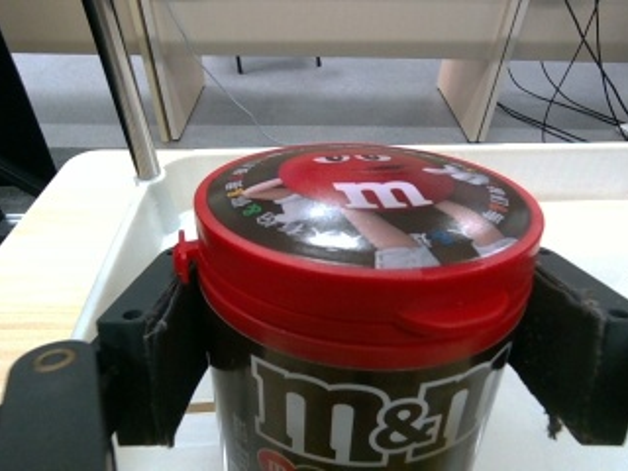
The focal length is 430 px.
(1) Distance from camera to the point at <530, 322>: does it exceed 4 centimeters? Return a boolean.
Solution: true
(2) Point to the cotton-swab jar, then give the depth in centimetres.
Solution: There isn't a cotton-swab jar in this view.
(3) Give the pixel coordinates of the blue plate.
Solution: I can't tell, because I don't see any blue plate.
